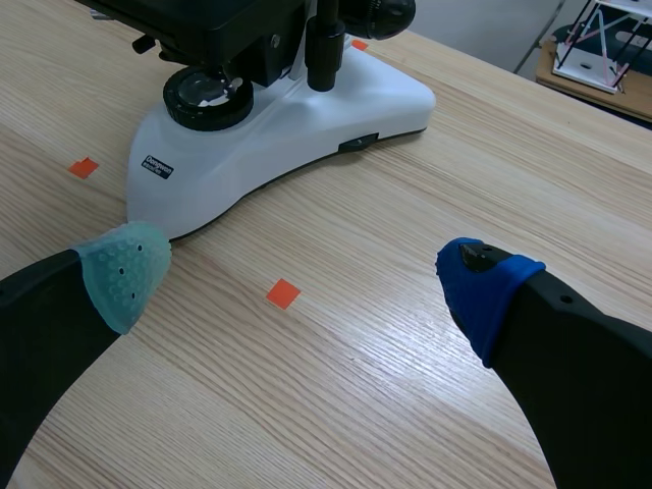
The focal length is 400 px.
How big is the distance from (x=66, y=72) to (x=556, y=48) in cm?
118.3

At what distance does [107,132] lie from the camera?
0.373 metres

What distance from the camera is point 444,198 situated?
373 millimetres

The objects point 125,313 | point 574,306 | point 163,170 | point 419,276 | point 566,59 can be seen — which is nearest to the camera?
point 574,306

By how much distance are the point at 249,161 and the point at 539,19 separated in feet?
4.452

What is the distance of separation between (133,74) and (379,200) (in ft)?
0.965

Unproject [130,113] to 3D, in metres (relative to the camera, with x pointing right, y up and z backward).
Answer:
(-0.199, 0.127, -0.389)

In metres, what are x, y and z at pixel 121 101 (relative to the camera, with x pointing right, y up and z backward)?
(-0.212, 0.142, -0.396)

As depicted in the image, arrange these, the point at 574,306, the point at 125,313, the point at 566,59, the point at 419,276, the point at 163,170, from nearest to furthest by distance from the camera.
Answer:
the point at 574,306, the point at 125,313, the point at 163,170, the point at 419,276, the point at 566,59

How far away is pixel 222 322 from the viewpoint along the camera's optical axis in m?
0.290

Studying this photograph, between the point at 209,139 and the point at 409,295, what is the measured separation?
0.192 meters

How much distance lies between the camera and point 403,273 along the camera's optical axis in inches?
12.86

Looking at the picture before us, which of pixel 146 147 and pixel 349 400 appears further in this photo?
pixel 146 147

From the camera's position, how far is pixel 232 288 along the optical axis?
0.305 metres

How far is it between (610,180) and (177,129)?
41.9 centimetres

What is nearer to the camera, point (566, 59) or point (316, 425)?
point (316, 425)

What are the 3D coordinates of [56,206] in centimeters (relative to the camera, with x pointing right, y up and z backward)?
(-22.9, 3.0, -32.7)

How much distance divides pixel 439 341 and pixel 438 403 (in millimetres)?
45

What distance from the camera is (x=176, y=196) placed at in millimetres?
283

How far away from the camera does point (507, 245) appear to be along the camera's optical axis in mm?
352

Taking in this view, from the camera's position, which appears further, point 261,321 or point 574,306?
point 261,321

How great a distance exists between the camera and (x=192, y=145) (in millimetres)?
286

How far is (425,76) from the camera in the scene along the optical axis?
1.556 feet
